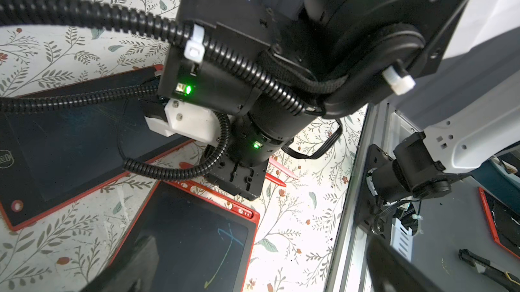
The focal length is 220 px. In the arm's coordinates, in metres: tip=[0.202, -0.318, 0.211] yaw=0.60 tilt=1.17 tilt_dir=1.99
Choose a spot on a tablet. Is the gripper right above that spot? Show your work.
Tablet: at (49, 156)
Spot straight below the gripper: (193, 279)
Gap right in the image ≈ -0.177 m
Gap up in the image ≈ 0.102 m
Image right, in the arm's axes = (cos(yaw), sin(yaw)) = (cos(0.60), sin(0.60)) = (0.825, 0.565)
Image up, in the arm's axes = (-sin(yaw), cos(yaw)) = (-0.565, 0.825)
Move = gap right × image right + gap up × image up = -0.177 × (0.825, 0.565) + 0.102 × (-0.565, 0.825) = (-0.204, -0.016) m
Target = tip + move = (0.202, -0.318) + (-0.204, -0.016) = (-0.002, -0.334) m
Length of the move = √((-0.204)² + (-0.016)²) = 0.205 m
Lined up (within 0.02 m)? 0.205 ≥ 0.02, so no
